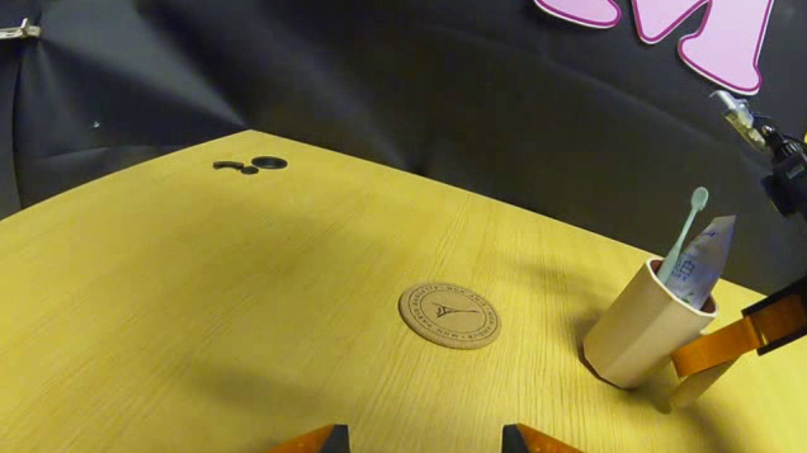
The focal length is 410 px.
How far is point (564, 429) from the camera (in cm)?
24.3
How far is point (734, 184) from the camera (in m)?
0.515
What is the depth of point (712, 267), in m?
0.251
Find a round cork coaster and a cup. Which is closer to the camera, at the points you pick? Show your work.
Round cork coaster: pixel (451, 314), depth ~ 33.7 cm
Cup: pixel (638, 326), depth ~ 27.4 cm
Compare the depths: 27.4 < 33.7
Closer to the camera: cup
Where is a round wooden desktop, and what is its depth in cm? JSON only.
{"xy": [131, 333], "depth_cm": 21.7}
